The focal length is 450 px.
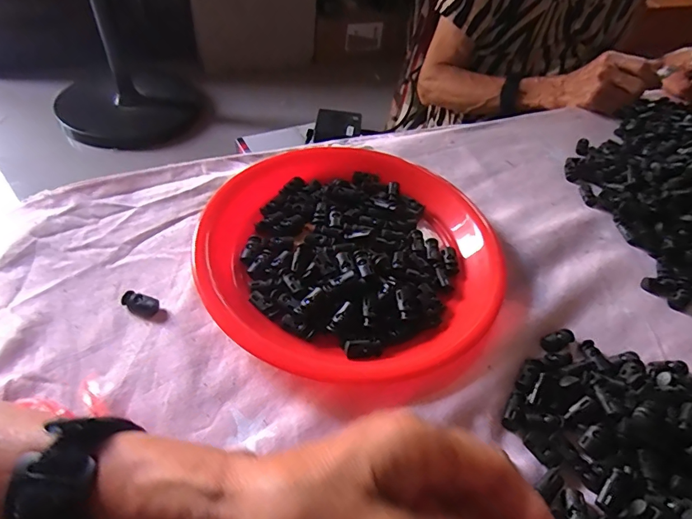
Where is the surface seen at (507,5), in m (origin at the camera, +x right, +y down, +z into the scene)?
(0.256, -0.404, 0.706)

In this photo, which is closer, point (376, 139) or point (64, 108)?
point (376, 139)

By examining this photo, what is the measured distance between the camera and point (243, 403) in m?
0.309

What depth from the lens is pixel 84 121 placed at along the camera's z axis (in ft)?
4.051

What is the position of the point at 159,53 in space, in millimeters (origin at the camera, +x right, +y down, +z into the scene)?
(-578, -638, 1382)

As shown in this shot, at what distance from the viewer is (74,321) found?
0.331 meters

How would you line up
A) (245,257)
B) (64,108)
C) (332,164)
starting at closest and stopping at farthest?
(245,257), (332,164), (64,108)

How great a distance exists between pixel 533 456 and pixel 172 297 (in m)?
0.292

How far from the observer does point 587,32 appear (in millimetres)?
763

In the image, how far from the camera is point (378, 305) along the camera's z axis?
351 mm

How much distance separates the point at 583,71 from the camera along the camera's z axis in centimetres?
61.7

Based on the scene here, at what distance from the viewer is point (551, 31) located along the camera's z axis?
726 mm

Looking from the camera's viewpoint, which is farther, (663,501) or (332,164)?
(332,164)

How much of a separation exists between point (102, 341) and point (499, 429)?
0.953 feet

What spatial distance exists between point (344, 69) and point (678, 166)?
1316 mm

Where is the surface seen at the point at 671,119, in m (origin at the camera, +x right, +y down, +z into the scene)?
(0.413, -0.177, 0.565)

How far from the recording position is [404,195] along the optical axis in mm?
453

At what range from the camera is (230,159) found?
478mm

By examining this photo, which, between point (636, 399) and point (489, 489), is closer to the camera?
point (489, 489)

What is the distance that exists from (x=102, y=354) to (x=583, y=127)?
599 millimetres

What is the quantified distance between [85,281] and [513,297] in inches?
13.87

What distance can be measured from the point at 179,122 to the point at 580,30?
118.3 cm

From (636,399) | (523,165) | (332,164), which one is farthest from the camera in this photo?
(523,165)
